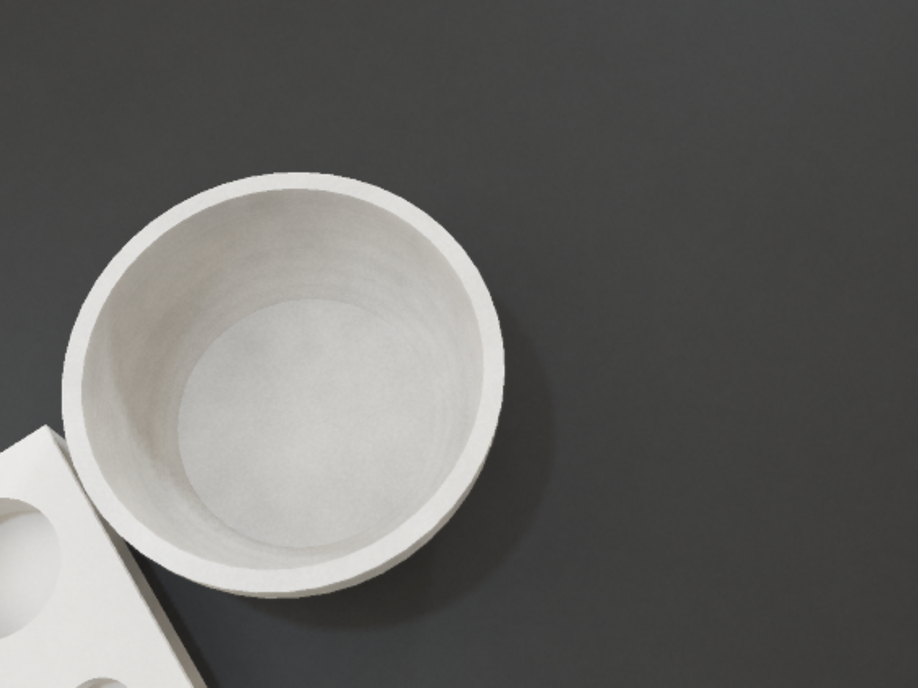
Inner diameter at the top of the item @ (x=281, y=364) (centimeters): 10
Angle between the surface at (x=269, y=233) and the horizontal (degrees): 77
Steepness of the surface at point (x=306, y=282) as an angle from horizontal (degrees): 55
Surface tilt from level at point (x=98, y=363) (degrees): 87
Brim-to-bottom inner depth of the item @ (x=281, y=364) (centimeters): 4
